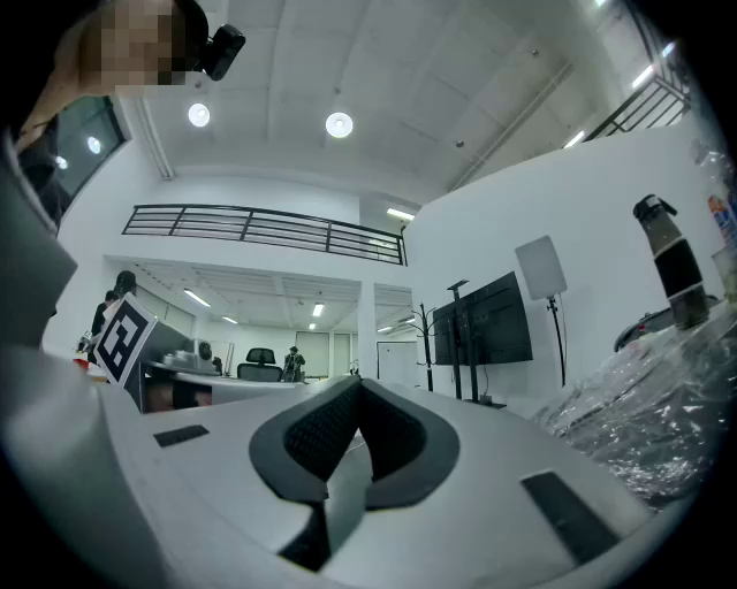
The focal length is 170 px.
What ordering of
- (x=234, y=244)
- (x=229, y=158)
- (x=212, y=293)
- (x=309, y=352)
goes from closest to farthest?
(x=234, y=244) → (x=229, y=158) → (x=212, y=293) → (x=309, y=352)

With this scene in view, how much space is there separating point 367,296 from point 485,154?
5.077 metres

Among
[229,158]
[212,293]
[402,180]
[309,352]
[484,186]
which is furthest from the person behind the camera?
[309,352]

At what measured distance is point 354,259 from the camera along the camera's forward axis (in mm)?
2883

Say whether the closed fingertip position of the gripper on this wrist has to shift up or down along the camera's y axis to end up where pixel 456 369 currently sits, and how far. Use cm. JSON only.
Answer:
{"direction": "down", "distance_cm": 67.6}

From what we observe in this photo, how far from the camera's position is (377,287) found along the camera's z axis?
9.984 ft

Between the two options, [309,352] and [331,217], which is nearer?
[331,217]

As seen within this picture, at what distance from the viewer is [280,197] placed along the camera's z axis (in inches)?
123.73

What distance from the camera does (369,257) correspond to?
10.961ft

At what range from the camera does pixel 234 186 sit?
9.355 ft

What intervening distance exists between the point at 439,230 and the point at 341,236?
174.6 centimetres

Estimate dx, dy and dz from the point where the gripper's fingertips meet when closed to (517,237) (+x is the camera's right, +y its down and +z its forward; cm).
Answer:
(149.2, -59.1, 121.7)

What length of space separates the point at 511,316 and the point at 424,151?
4.746 meters

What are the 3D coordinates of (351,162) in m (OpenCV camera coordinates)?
(-0.318, -3.305, 3.806)

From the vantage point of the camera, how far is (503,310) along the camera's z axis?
1187 millimetres

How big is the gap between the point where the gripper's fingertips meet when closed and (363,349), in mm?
2479

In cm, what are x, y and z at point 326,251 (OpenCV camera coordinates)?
(-66.5, -73.0, 296.7)

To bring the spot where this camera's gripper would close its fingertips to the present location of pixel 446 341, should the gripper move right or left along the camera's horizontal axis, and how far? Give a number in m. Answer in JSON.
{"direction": "right", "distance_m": 0.923}

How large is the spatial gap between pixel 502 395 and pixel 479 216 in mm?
1948

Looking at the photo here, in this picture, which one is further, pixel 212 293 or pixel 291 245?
pixel 212 293

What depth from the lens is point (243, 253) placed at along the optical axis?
2293mm

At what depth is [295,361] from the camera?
15.288ft

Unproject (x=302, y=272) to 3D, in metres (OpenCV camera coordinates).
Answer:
(-0.936, -0.315, 2.529)

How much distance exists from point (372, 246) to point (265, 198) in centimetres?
243.0

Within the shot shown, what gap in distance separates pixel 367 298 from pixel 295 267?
1.218m

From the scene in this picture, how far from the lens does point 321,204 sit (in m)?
3.435

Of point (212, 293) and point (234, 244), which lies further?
point (212, 293)
